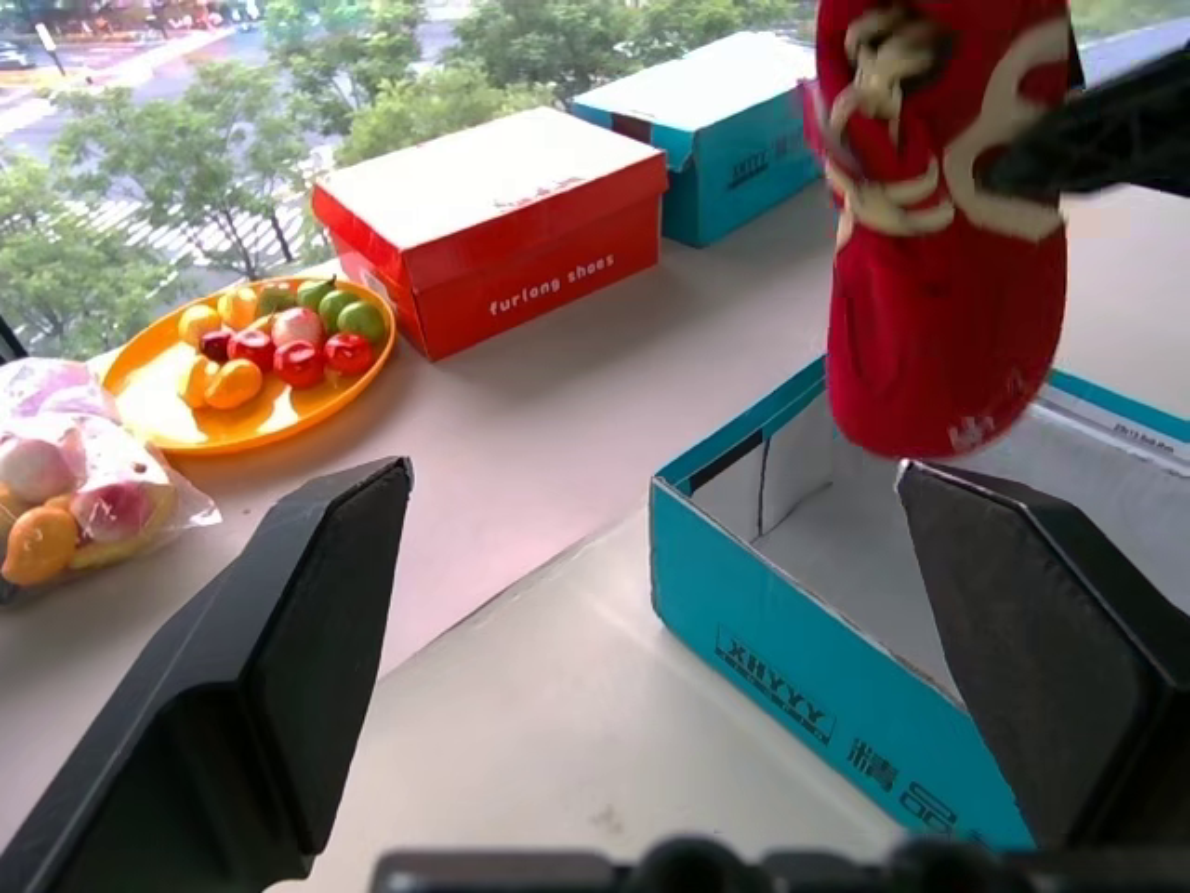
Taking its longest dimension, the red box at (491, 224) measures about 22.1 cm.
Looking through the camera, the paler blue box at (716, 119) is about 50.9 cm away.
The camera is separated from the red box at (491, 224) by 44.5 cm.
